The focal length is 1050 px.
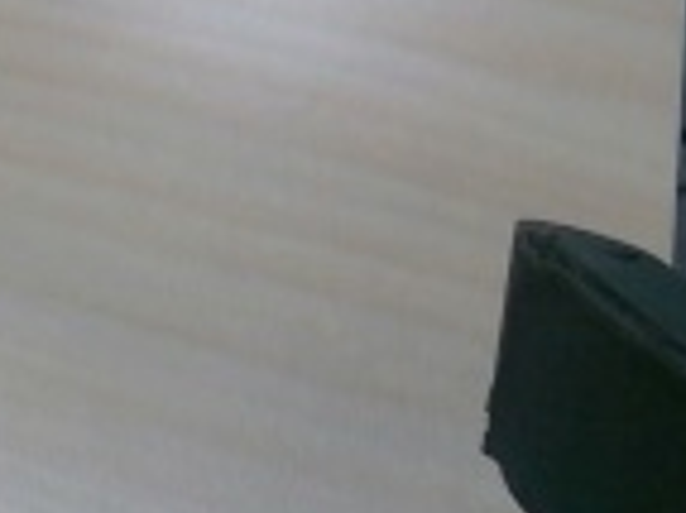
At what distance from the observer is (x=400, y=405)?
0.17 metres

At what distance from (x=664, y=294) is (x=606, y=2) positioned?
0.492 feet

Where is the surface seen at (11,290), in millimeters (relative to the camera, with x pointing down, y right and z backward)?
(6, -55, -167)

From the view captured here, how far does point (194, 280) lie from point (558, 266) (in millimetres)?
90

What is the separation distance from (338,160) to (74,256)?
0.05m

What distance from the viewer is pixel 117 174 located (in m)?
0.18

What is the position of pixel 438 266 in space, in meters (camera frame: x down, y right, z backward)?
(0.002, 0.015, -0.185)

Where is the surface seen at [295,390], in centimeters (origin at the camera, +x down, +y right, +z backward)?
(2.1, -0.8, -16.8)

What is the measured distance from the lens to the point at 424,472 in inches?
6.50

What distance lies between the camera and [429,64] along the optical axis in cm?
21.0

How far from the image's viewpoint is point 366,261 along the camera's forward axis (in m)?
0.18

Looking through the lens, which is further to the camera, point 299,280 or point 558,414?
point 299,280

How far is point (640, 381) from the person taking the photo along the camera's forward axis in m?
0.09

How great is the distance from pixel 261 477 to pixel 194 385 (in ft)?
0.06

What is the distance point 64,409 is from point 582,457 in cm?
9.0

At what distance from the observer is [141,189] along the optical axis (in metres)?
0.18

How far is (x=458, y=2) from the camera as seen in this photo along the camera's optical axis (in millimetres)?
220

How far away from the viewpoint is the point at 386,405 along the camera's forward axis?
16.9cm
